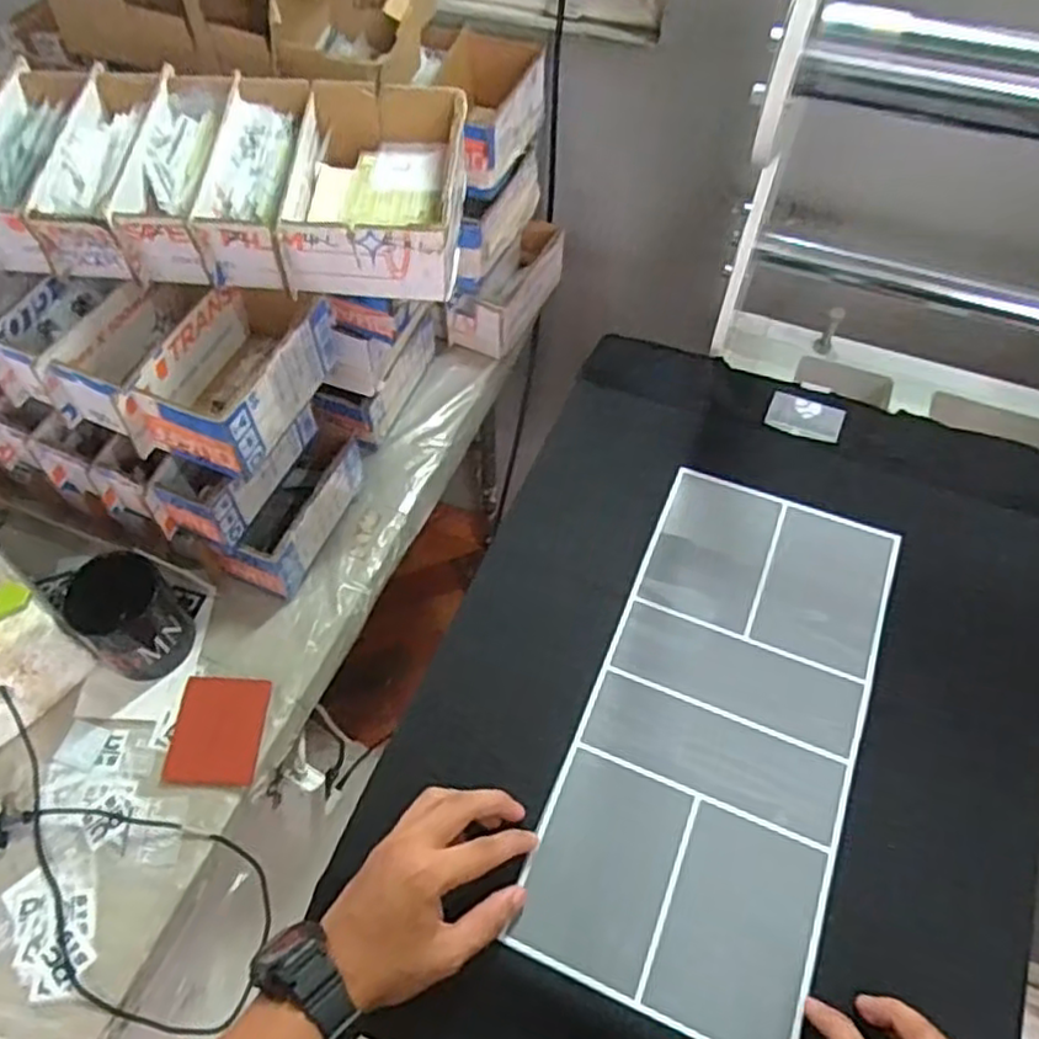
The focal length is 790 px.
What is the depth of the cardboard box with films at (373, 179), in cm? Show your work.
Edges: (368, 83), (368, 297)
True span: about 17.5 cm
Span in pixels = 297 - 83 = 214 px
Distance from the camera = focal length * true span / span in pixels = 790 * 17.5 / 214 = 64.6 cm
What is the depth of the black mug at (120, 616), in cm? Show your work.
Edges: (81, 564), (178, 667)
True span: about 12.6 cm
Span in pixels = sqrt((178 - 81)^2 + (667 - 564)^2) = 141 px
Distance from the camera = focal length * true span / span in pixels = 790 * 12.6 / 141 = 70.6 cm
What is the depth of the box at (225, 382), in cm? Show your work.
Edges: (297, 295), (170, 453)
True span: about 16.8 cm
Span in pixels = sqrt((297 - 170)^2 + (453 - 295)^2) = 203 px
Distance from the camera = focal length * true span / span in pixels = 790 * 16.8 / 203 = 65.4 cm
